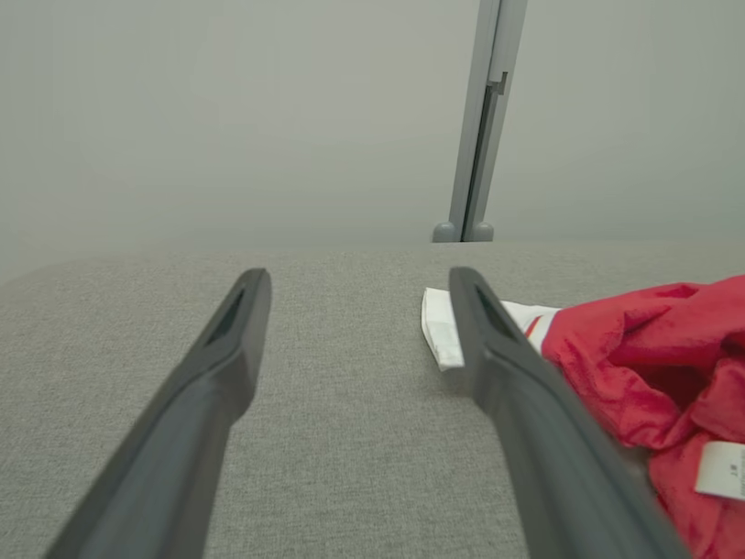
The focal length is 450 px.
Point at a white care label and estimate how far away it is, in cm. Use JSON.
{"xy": [739, 465], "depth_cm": 20.2}
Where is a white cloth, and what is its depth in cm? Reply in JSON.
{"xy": [437, 319], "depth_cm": 34.5}
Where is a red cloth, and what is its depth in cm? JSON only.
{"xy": [734, 360], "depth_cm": 22.5}
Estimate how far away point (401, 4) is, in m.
0.650
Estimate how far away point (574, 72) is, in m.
0.720
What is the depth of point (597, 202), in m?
0.845
